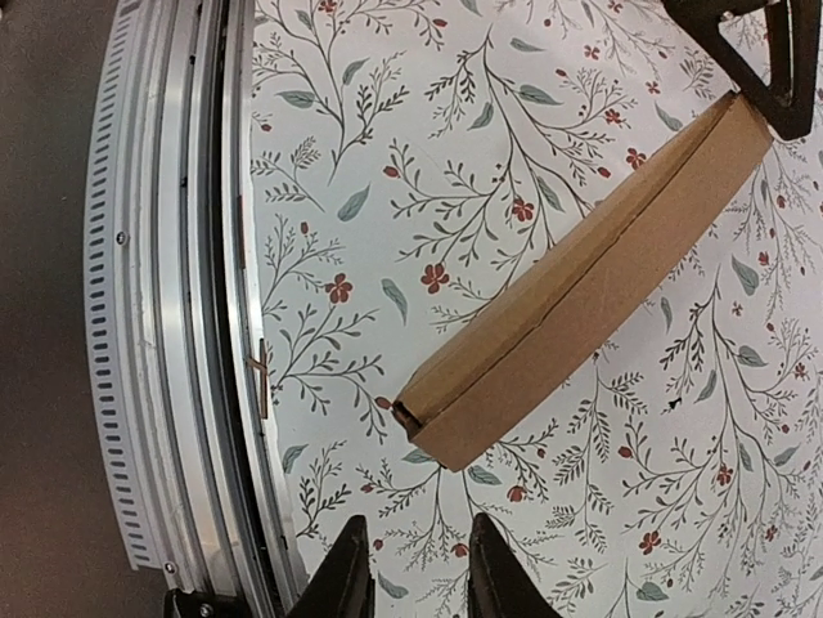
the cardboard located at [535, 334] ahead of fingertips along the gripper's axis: 5.8 centimeters.
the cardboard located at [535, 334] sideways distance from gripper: Right: 3.8 centimeters.
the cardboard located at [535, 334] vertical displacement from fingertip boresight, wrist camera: Up: 2.2 centimeters.
